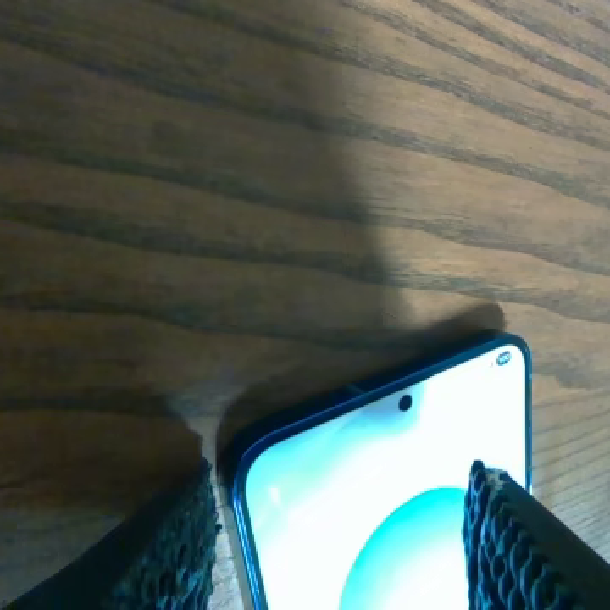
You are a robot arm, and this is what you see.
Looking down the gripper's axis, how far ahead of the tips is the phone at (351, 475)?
About 0.4 inches, forward only.
